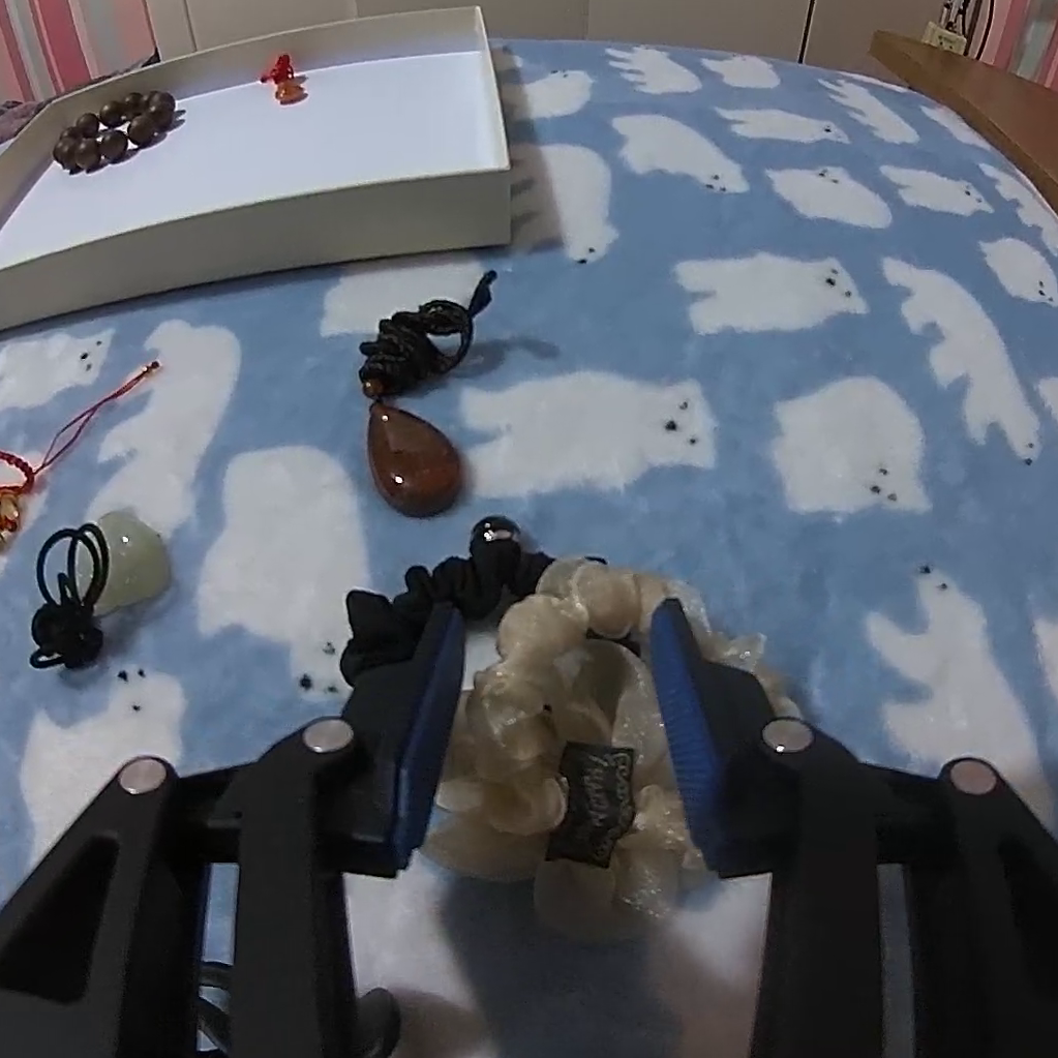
Suppose a sound pulse were emitted from the camera. Which would it hit later, the brown teardrop pendant or the cream scrunchie?
1. the brown teardrop pendant 2. the cream scrunchie

1. the brown teardrop pendant

To tow the cream scrunchie farther from the brown teardrop pendant, which way should the robot drag it, right or left?
1. left 2. right

2. right

Sweeping the cream scrunchie away from the jade charm means moving it which way in the image, right or left?
1. left 2. right

2. right

Suppose this photo were printed on window glass so it reads correctly from indoors. Seen from outdoors, is the brown teardrop pendant to the left or right of the jade charm?
1. right 2. left

2. left

